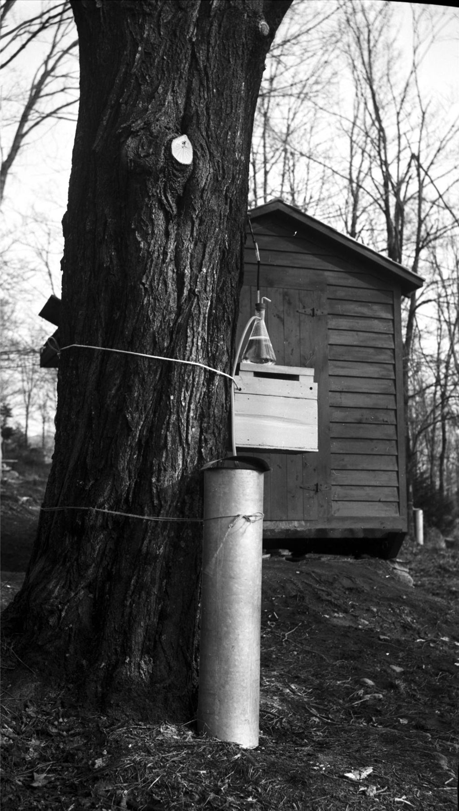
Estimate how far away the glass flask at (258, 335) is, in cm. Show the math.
Edge pixels: (263, 299), (263, 364)
True size ~ 37.2 cm
Apparent size = 364 - 299 = 65 px
Focal length ~ 700 px
Distance = focal length * true size / apparent size = 700 * 37.2 / 65 = 400.6 cm
